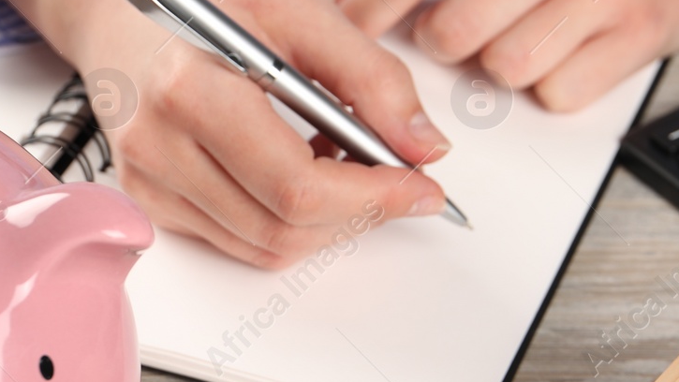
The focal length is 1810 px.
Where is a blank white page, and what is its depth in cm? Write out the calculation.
Pixel: (399, 273)
Endpoints: (197, 376), (655, 71)
Apparent size = sqrt((655 - 197)^2 + (376 - 71)^2) = 550 px
Physical size ≈ 15.9 cm
Depth = focal length * physical size / apparent size = 1810 * 15.9 / 550 = 52.3 cm
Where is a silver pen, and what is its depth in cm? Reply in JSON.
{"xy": [225, 39], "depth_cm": 49.5}
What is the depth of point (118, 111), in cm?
54.2
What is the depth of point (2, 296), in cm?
38.7
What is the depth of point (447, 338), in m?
0.508
